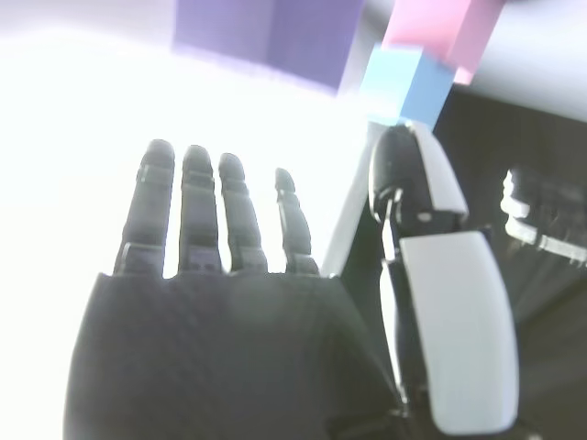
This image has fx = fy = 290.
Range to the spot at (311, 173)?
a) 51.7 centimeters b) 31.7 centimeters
a) 51.7 centimeters
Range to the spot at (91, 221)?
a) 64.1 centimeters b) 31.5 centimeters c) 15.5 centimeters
b) 31.5 centimeters
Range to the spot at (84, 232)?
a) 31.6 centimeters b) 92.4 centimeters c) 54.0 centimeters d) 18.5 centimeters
a) 31.6 centimeters
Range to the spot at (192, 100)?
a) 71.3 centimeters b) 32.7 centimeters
b) 32.7 centimeters
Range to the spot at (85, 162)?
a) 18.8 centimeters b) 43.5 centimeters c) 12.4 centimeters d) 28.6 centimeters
d) 28.6 centimeters
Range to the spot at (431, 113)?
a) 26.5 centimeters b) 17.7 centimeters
a) 26.5 centimeters
